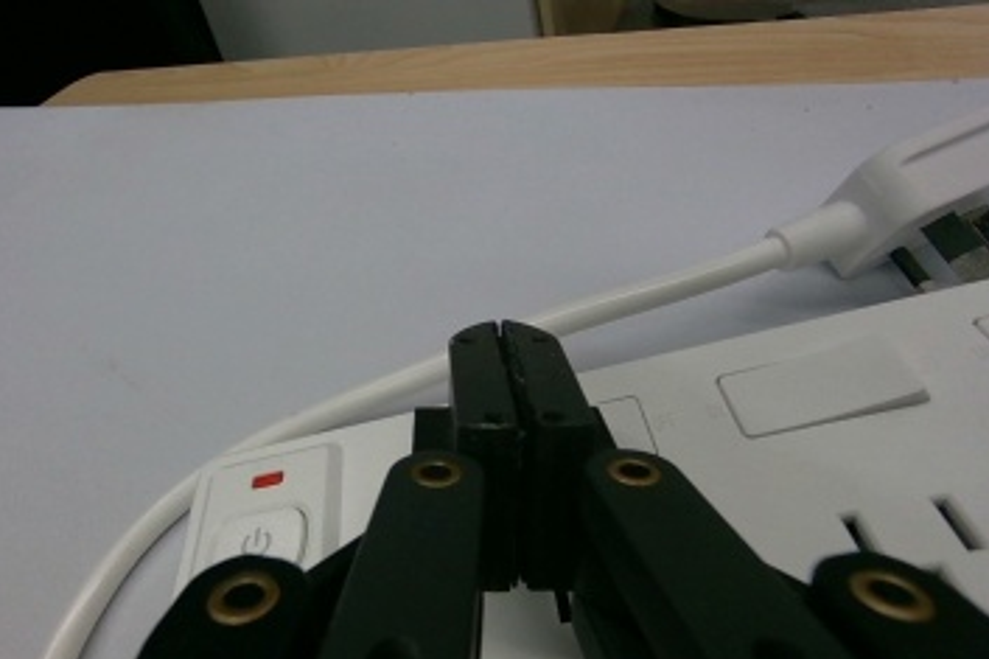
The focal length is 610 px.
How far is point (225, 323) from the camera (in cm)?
20.3
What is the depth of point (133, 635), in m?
0.134
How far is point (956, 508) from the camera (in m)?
0.087
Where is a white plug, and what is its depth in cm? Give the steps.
Position in the image: (920, 172)
Edges: (885, 148), (926, 222)
Apparent size = √((926 − 885)² + (222 − 148)²) = 85 px
Physical size ≈ 1.7 cm
Depth = focal length × physical size / apparent size = 610 × 1.7 / 85 = 12.2 cm
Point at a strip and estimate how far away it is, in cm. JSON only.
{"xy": [822, 382], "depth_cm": 10.4}
